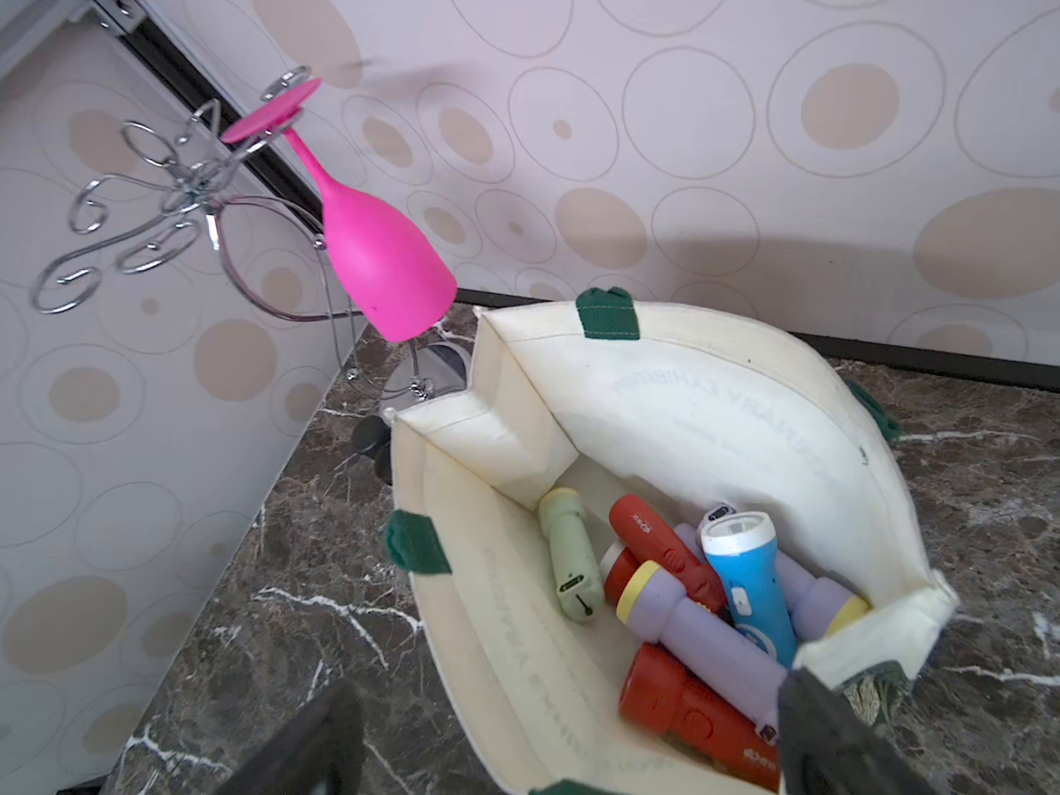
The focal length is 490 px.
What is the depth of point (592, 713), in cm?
29.4
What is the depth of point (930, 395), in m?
0.429
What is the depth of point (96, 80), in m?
0.498
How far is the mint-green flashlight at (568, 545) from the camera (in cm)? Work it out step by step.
Actual size: about 12.1 cm
Endpoints: (555, 488), (587, 621)
Size in the image = sqrt((587 - 555)^2 + (621 - 488)^2) = 137 px
Depth = focal length * actual size / size in the image = 490 * 12.1 / 137 = 43.3 cm
